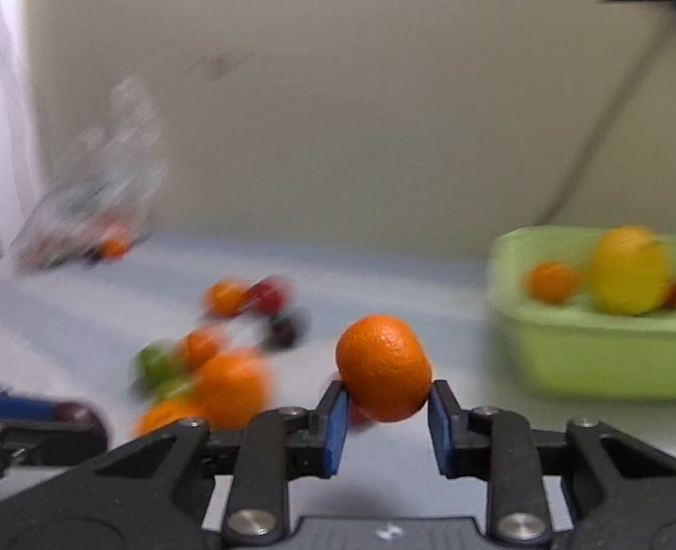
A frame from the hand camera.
range to the small orange at (384, 368): 12.9 cm
farther from lens, the spot at (473, 183) or the spot at (648, 222): the spot at (473, 183)
the small orange at (384, 368) distance from the spot at (627, 57): 34.8 cm
depth reading for the spot at (103, 287): 46.5 cm
lens-to-green tub at (643, 362) distance: 18.2 cm
distance from camera to the spot at (627, 57): 29.3 cm
Euclidean the spot at (149, 67)–the green tub at (643, 362): 65.1 cm
foreground pick, the spot at (607, 210) vs the spot at (149, 67): the spot at (607, 210)
